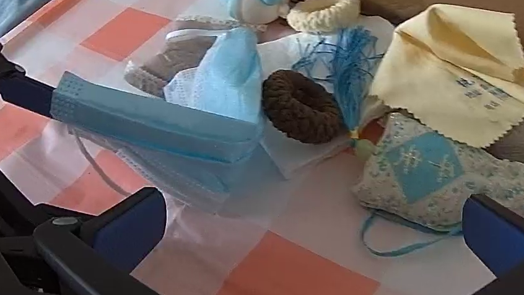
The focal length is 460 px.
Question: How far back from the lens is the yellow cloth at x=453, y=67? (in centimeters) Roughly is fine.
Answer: roughly 25 cm

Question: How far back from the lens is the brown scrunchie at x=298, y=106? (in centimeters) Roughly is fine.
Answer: roughly 20 cm

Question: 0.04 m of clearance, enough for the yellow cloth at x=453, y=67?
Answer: no

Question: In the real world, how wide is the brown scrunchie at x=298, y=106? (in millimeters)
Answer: roughly 40 mm

